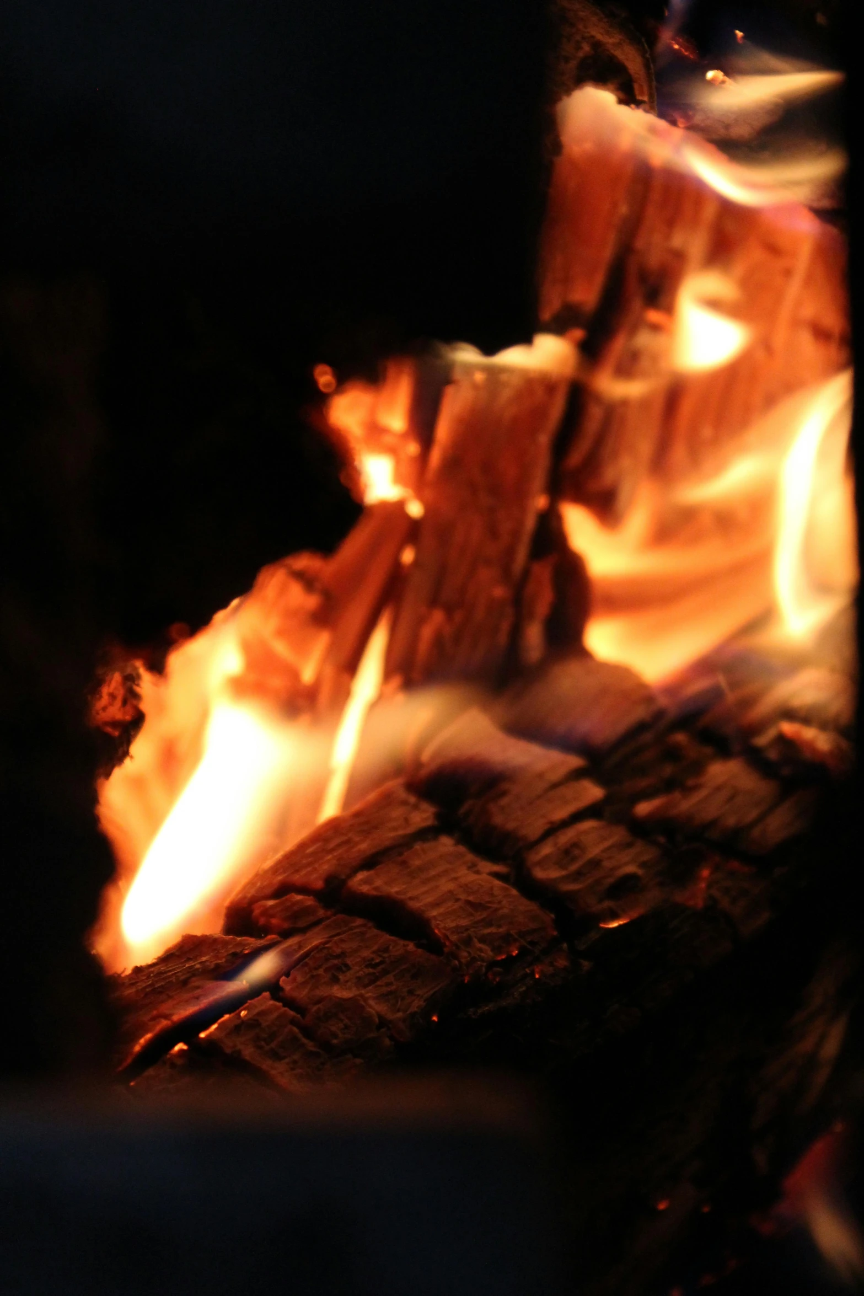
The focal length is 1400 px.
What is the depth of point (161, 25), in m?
0.41
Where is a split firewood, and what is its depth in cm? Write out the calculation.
Pixel: (651, 287)
Edges: (648, 116), (695, 469)
Apparent span = sqrt((695 - 648)**2 + (469 - 116)**2) = 356 px
Actual span ~ 13.7 cm
Distance = focal length * actual span / apparent span = 1400 * 13.7 / 356 = 53.9 cm
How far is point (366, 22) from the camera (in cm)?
43.2
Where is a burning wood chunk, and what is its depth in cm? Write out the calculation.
Pixel: (479, 512)
Edges: (435, 678), (536, 338)
Apparent span = sqrt((536 - 435)**2 + (678 - 338)**2) = 355 px
Actual span ~ 13.3 cm
Distance = focal length * actual span / apparent span = 1400 * 13.3 / 355 = 52.5 cm
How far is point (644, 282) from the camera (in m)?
0.53
